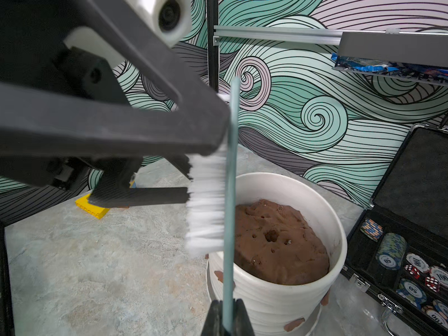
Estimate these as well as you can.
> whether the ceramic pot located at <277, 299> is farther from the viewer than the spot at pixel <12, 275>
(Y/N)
N.
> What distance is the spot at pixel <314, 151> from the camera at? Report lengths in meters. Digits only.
0.624
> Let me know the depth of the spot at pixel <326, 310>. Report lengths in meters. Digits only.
0.331
